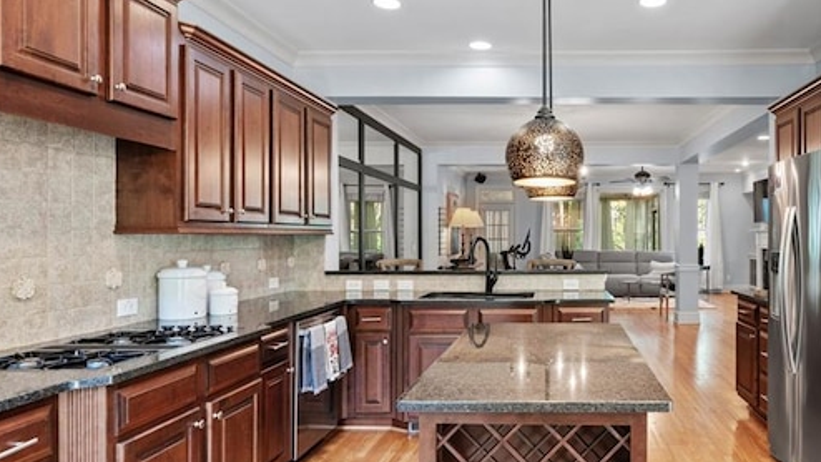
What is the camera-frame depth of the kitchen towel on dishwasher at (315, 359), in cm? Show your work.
Opposite edges: (312, 326), (314, 394)
True size parallel to the image plane: about 38.8 cm
Apparent size = sqrt((314 - 312)^2 + (394 - 326)^2) = 68 px
Focal length: about 600 px
Distance = focal length * true size / apparent size = 600 * 38.8 / 68 = 342.4 cm
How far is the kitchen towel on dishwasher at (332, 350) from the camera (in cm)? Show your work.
Opposite edges: (328, 321), (334, 380)
True size parallel to the image plane: about 36.4 cm
Apparent size = sqrt((334 - 328)^2 + (380 - 321)^2) = 59 px
Distance = focal length * true size / apparent size = 600 * 36.4 / 59 = 370.2 cm
